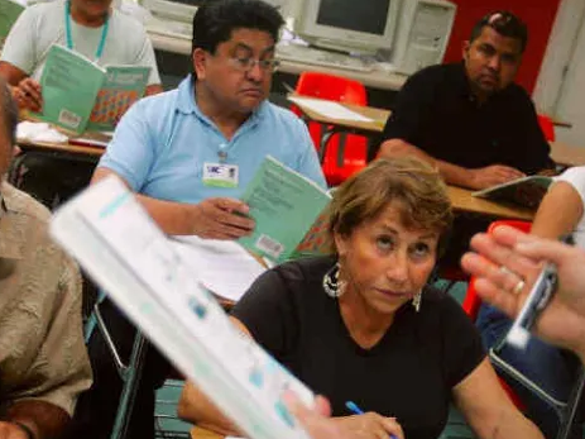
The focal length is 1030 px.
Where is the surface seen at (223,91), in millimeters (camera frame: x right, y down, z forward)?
(-224, -410, 3297)

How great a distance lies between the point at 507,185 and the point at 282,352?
209cm

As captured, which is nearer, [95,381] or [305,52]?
[95,381]

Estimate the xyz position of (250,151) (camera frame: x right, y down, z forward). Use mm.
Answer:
(-136, -221, 3332)

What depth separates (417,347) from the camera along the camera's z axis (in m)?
2.28

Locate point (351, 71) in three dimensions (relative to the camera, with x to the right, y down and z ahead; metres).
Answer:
(0.38, -0.95, 6.63)

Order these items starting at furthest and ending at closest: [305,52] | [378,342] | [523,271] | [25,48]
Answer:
1. [305,52]
2. [25,48]
3. [378,342]
4. [523,271]

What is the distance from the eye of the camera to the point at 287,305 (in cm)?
221

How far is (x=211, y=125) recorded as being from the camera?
3.30 meters

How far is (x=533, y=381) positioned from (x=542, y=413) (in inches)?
5.7

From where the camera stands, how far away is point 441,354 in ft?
7.57

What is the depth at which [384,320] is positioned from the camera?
2277 millimetres

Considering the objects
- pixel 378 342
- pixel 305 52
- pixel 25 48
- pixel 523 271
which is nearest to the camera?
pixel 523 271

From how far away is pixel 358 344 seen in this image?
2.24m

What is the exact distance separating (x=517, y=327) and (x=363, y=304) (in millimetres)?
1064

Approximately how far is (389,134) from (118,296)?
3962 mm

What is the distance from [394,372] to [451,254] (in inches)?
83.5

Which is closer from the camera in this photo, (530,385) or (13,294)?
(13,294)

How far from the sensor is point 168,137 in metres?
3.24

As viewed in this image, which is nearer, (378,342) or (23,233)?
(23,233)

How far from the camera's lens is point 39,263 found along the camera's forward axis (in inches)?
71.4

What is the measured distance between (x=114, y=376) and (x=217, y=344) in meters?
2.16

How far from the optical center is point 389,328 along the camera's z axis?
2279mm
